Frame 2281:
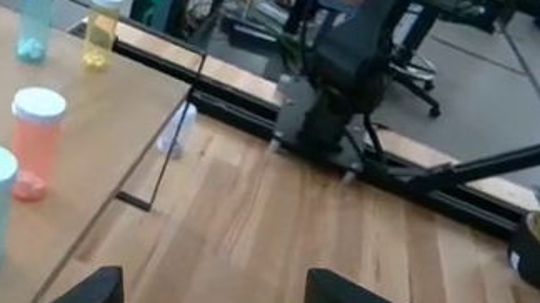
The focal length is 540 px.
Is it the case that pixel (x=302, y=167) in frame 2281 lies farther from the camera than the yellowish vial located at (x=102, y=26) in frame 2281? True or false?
true
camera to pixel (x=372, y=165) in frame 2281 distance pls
about 75.2 cm
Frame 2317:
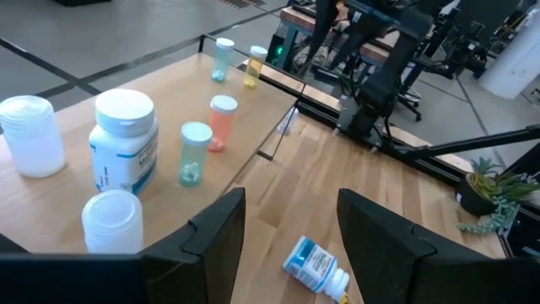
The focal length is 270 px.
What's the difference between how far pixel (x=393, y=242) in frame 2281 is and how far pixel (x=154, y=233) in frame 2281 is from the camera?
about 14.9 cm
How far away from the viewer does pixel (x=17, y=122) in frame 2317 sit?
about 18.9 cm
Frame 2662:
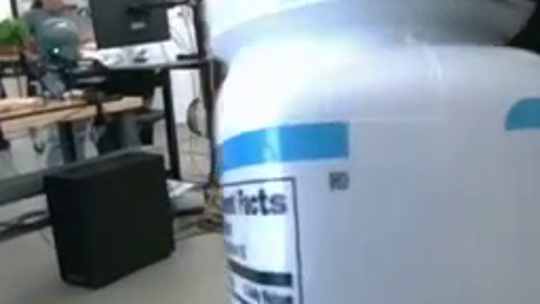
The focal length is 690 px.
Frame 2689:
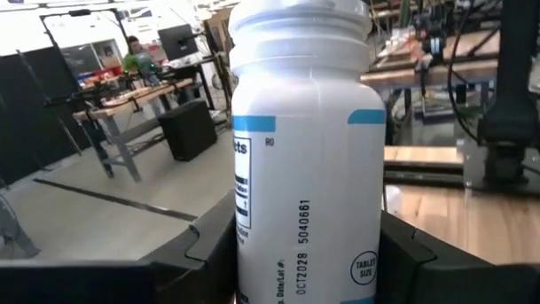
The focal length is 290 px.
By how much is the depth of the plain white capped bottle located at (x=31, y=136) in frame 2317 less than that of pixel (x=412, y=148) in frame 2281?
63.7 cm
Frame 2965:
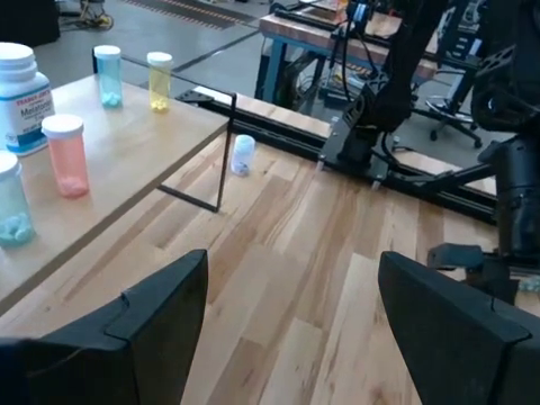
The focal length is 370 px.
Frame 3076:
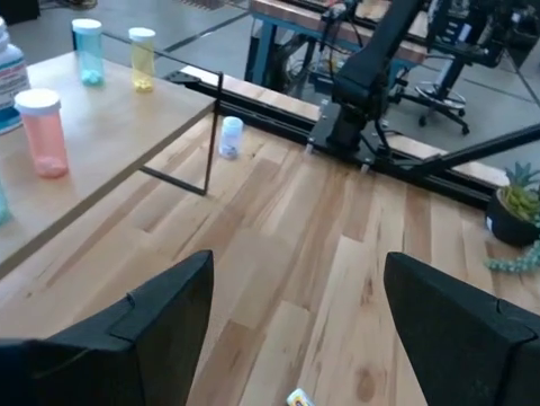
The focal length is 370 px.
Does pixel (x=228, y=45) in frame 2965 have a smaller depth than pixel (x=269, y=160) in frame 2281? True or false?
false
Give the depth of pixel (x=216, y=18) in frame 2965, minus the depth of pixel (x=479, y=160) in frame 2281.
378.6 cm
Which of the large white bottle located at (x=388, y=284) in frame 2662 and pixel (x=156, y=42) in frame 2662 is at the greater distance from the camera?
pixel (x=156, y=42) in frame 2662
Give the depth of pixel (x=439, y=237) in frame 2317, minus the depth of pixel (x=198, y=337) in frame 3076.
-2.2 cm
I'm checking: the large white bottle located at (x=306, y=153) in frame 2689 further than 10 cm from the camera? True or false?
false
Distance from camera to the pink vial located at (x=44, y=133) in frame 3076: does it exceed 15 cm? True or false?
true
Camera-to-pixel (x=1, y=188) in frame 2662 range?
about 353.5 cm
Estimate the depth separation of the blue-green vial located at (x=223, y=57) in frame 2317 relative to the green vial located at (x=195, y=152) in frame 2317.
about 17.7 cm
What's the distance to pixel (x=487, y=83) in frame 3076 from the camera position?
about 393.7 cm
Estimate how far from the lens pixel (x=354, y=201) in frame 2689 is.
about 6.7 cm
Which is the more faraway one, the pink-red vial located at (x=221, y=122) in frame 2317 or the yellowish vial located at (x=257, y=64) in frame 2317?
the yellowish vial
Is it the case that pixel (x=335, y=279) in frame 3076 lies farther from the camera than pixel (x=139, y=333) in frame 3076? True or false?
true
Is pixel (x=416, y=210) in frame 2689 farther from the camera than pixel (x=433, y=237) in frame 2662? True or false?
true
